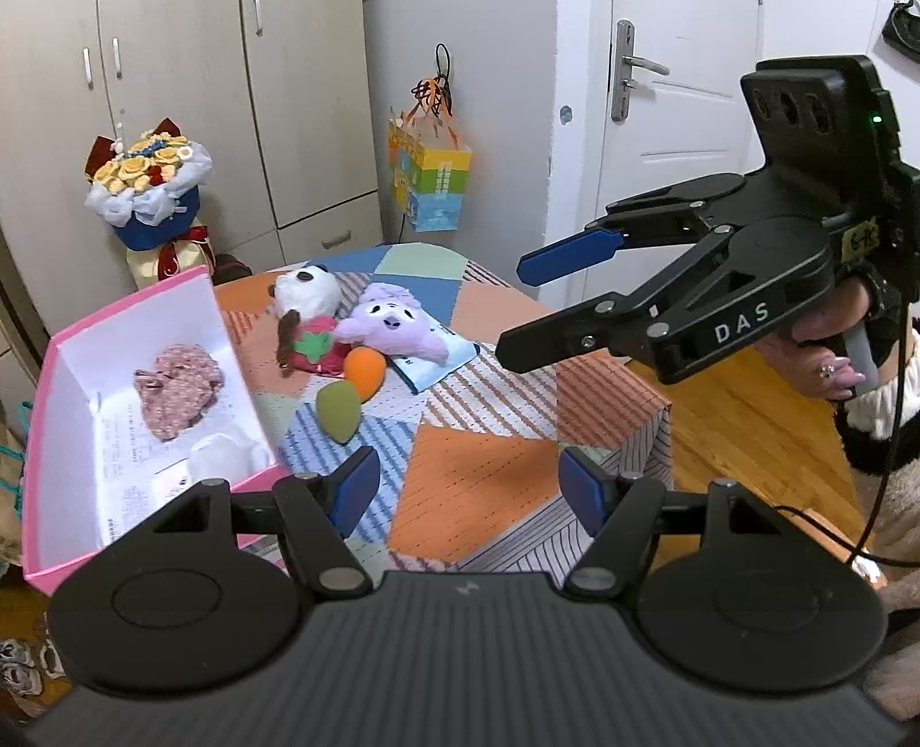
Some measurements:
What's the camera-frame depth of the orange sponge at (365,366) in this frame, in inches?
approximately 15.2 inches
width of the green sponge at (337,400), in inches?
approximately 1.5 inches
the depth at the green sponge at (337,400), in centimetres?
approximately 35.2 centimetres
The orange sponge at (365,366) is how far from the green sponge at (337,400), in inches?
approximately 1.9 inches
